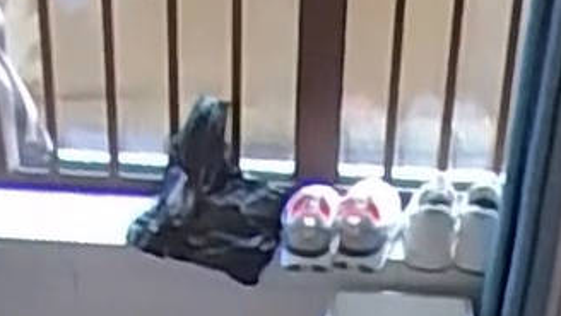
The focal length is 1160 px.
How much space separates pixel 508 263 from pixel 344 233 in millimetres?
301

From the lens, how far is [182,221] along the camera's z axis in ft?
7.440

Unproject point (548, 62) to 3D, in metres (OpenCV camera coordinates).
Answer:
(0.435, -0.155, 1.881)

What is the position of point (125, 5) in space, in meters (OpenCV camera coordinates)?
(-0.361, -0.355, 2.750)

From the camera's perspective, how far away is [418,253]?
2.151 meters

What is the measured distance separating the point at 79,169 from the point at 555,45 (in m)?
1.044

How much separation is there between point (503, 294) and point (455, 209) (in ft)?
0.612

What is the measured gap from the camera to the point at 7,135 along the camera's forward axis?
5.891 ft

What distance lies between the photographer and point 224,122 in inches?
86.75

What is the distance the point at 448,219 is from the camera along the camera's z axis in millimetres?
2157

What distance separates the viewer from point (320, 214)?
2.154 metres

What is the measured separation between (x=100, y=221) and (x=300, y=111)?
75.4 cm

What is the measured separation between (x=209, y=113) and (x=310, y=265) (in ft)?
1.270

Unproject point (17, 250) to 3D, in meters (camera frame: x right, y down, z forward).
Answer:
(-0.517, 0.183, 2.303)

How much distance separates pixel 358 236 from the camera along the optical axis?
2.088 m

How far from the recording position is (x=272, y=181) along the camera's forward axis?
225.1 cm

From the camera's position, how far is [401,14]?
294.8 cm

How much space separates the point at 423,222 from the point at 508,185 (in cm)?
27.1
